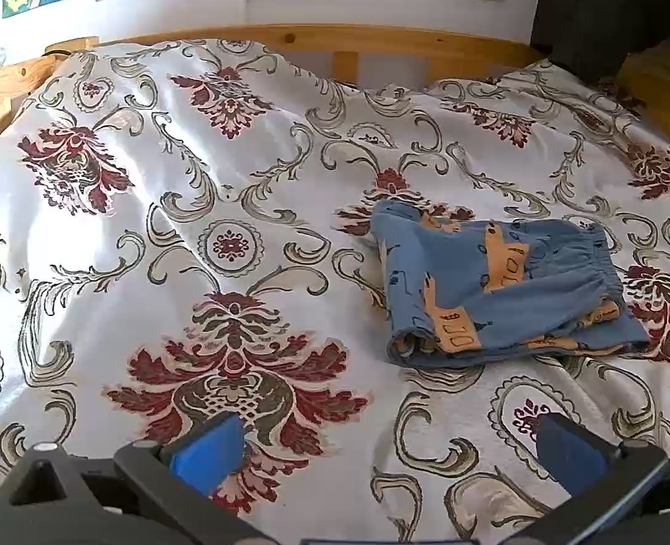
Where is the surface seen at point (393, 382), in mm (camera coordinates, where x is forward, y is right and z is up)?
(289, 37, -71)

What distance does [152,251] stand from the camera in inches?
15.44

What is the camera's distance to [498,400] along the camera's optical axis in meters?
0.279

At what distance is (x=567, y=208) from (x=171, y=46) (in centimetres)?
63.6

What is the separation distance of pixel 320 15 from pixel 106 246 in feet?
2.176

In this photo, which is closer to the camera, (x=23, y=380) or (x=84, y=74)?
(x=23, y=380)

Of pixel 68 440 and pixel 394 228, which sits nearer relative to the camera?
pixel 68 440

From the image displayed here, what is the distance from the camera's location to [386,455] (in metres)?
0.243

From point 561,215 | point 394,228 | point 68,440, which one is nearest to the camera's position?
point 68,440

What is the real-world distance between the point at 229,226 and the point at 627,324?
0.375m

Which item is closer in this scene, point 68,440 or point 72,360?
point 68,440

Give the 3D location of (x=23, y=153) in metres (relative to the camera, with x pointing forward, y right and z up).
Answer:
(0.372, -0.312, 0.122)

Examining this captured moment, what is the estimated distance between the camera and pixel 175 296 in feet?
1.169

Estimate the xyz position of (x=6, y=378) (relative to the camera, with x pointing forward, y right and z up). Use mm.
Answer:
(243, -221, -64)

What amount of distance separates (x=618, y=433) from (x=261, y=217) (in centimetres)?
38.0

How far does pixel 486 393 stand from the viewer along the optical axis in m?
0.284

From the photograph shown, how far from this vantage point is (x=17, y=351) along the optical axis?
26.1 centimetres

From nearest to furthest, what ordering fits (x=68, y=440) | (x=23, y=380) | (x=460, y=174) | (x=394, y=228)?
(x=68, y=440) → (x=23, y=380) → (x=394, y=228) → (x=460, y=174)

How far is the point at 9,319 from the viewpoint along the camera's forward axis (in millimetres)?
266

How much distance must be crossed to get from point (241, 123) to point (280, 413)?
40.2cm

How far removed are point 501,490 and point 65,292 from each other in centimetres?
34.1

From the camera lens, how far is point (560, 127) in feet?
2.047

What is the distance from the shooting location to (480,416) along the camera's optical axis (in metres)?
0.268
